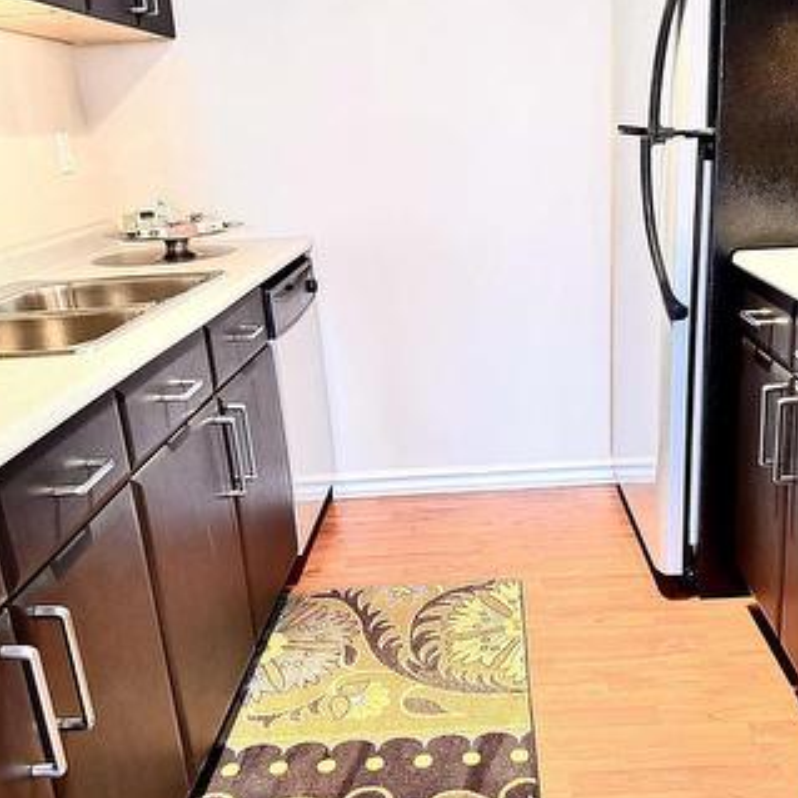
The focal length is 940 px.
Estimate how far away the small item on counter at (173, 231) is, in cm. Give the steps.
Edges: (122, 235), (238, 223)
Real span: about 33.7 cm
Span in the image = sqrt((238 - 122)^2 + (235 - 223)^2) = 117 px
Distance from the camera = focal length * real span / span in the image = 940 * 33.7 / 117 = 270.8 cm
